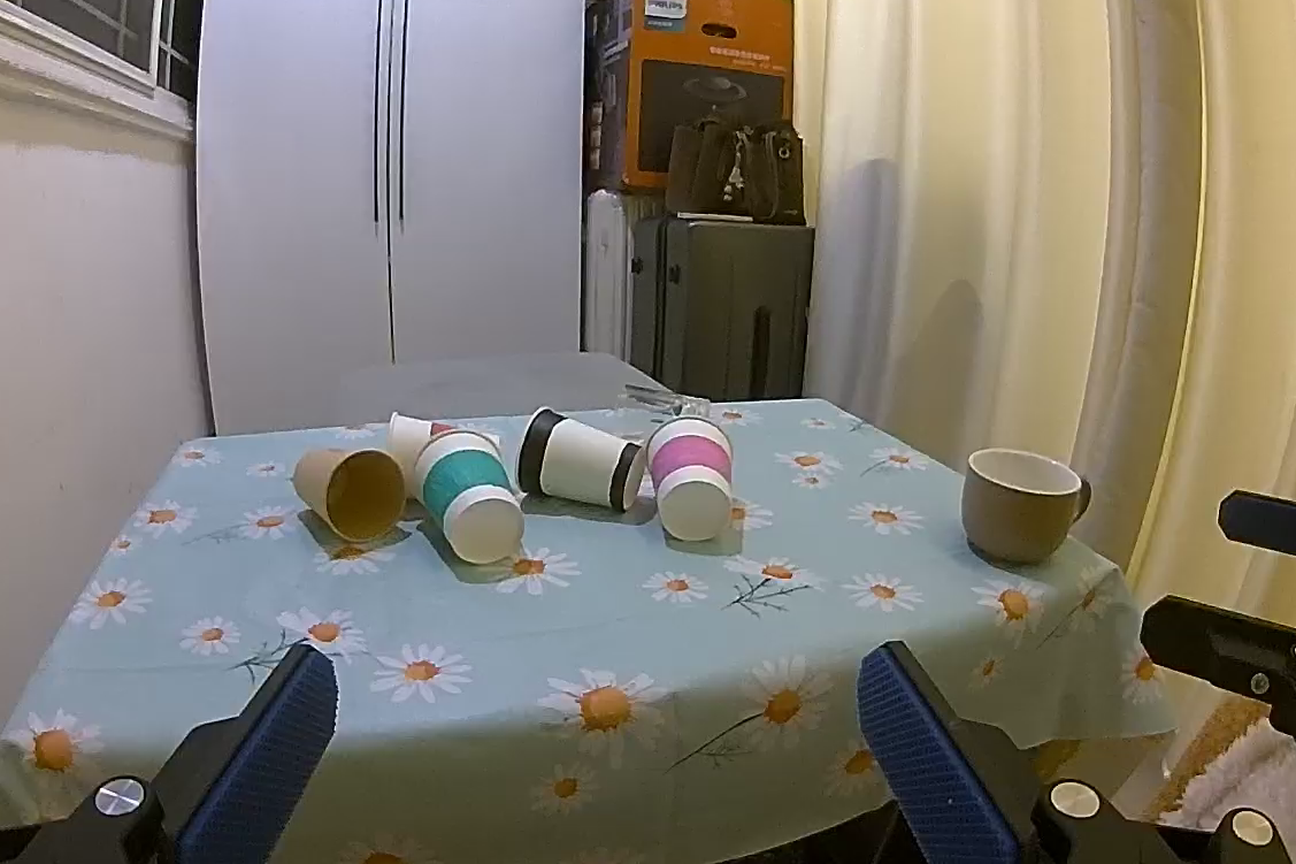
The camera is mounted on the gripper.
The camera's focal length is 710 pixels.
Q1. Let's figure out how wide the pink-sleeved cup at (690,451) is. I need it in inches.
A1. 2.3 inches, roughly.

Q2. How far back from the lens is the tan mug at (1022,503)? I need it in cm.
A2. The depth is 46.0 centimeters.

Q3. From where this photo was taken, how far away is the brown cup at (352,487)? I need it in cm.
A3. Somewhere near 50.6 centimeters.

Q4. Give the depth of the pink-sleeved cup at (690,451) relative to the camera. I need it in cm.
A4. The pink-sleeved cup at (690,451) sits about 54.3 centimeters away.

